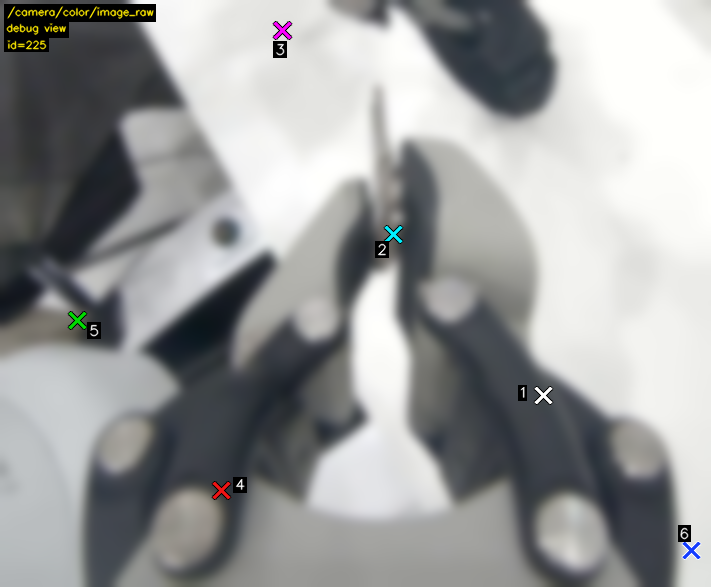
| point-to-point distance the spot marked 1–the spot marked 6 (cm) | 44.0 |
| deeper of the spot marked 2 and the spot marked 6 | spot marked 6 |
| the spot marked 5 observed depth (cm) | 99.7 |
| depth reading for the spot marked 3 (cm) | 46.8 |
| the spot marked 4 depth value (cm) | 7.0 |
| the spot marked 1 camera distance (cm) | 7.6 |
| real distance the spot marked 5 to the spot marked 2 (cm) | 103.1 |
